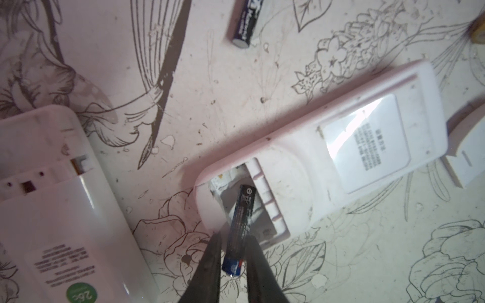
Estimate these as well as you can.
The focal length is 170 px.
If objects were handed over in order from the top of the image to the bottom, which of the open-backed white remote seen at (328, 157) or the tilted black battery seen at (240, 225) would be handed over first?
The open-backed white remote

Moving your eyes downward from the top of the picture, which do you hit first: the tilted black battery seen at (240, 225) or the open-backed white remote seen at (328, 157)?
The open-backed white remote

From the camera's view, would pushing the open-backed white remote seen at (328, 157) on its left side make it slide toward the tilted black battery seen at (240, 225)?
No

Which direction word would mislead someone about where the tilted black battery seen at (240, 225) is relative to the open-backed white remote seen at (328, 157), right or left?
Right

